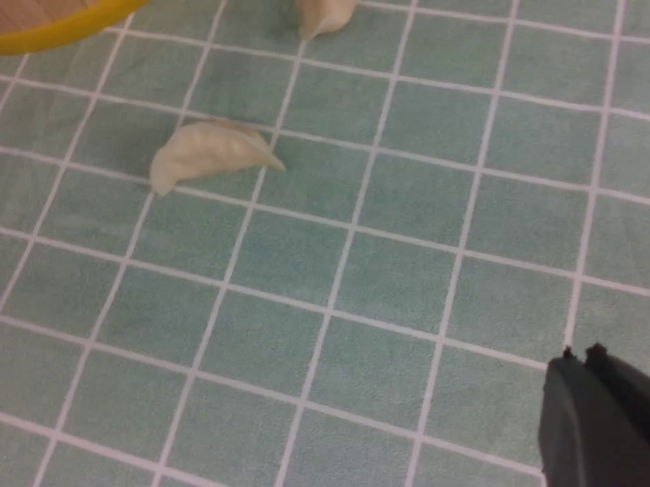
(1) What distance separates the surface at 610,48 from the camera?
Solution: 0.294 m
(2) Which of the surface at 147,373 and the surface at 55,184 is at the greater distance from the camera?
Solution: the surface at 55,184
(3) need distance the surface at 610,48 to the surface at 55,184
Solution: 0.280 m
